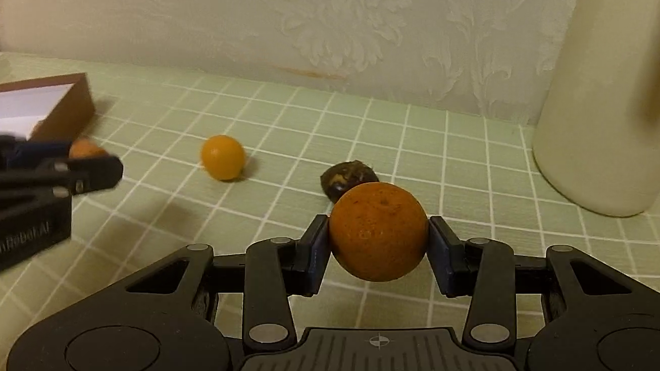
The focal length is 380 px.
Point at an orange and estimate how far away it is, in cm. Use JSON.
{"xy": [377, 230], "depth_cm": 12.3}
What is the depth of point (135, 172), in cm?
25.8
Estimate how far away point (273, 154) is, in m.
0.296
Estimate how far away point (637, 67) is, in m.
0.200
